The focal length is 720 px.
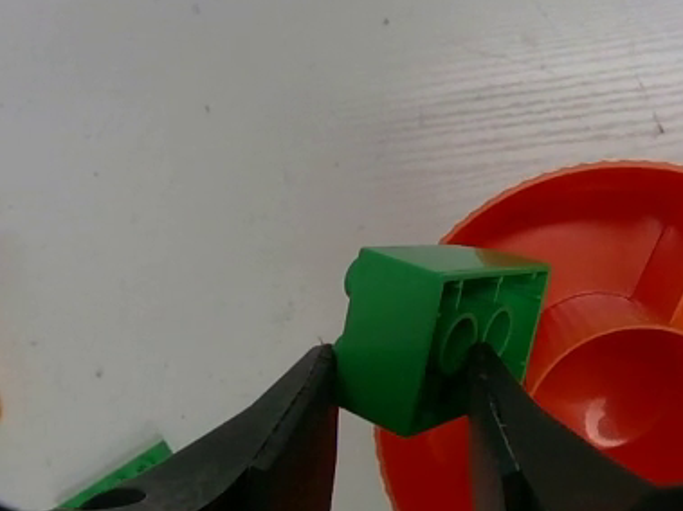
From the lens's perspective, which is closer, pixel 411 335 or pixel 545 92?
pixel 411 335

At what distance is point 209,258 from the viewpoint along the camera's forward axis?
1.066 feet

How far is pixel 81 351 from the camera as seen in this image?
341mm

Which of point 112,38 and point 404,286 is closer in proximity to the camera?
point 404,286

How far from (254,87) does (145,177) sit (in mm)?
64

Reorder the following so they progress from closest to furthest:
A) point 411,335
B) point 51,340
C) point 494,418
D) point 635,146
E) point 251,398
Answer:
point 494,418 → point 411,335 → point 635,146 → point 251,398 → point 51,340

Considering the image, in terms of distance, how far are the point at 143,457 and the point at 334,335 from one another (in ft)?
0.347

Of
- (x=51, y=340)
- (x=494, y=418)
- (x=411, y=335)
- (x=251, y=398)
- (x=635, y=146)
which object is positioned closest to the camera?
(x=494, y=418)

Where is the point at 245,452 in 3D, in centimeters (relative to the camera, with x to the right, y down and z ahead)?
(-1.2, 2.5, 9.1)

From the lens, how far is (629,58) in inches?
11.05

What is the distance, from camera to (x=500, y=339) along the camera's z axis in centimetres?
14.8

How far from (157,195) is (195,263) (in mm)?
35

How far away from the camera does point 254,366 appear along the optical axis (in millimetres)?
322

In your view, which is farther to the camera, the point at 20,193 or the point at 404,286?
the point at 20,193

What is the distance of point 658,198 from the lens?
211 millimetres

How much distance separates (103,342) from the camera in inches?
13.31

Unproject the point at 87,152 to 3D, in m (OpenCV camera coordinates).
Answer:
(-0.113, -0.047, 0.337)

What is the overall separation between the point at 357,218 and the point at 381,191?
15 millimetres

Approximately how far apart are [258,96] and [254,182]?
3.8cm

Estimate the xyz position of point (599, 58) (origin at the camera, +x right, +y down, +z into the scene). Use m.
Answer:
(0.106, -0.081, 0.284)

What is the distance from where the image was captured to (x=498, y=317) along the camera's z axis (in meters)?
0.147

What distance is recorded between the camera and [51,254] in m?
0.343

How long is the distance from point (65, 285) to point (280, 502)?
0.295m
